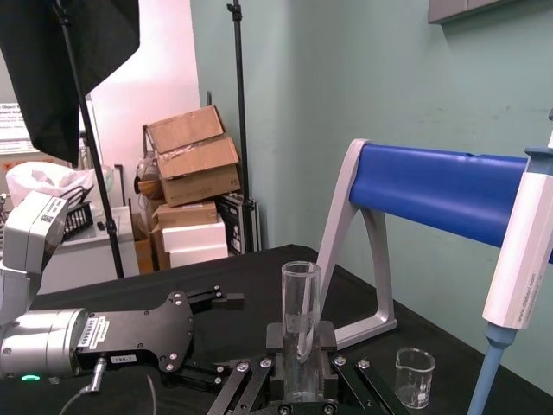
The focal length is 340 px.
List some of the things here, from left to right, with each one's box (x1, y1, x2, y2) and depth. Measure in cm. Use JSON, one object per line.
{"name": "black softbox", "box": [0, 0, 139, 163], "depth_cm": 101.2}
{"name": "white plastic bag", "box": [6, 162, 94, 207], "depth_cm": 127.0}
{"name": "black plastic crate", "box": [62, 201, 94, 241], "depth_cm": 118.6}
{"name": "cardboard box", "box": [145, 199, 166, 232], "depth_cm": 209.1}
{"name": "cardboard box", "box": [148, 105, 225, 153], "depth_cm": 170.1}
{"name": "cardboard box", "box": [149, 225, 170, 271], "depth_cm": 182.6}
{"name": "cardboard box", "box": [154, 201, 217, 228], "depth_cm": 174.4}
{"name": "cardboard box", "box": [157, 136, 238, 179], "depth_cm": 177.2}
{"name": "white box", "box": [162, 214, 226, 252], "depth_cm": 171.4}
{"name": "cardboard box", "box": [162, 165, 240, 207], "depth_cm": 181.0}
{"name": "white box", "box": [169, 244, 228, 268], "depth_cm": 171.5}
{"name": "glass beaker", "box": [395, 348, 435, 409], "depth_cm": 38.0}

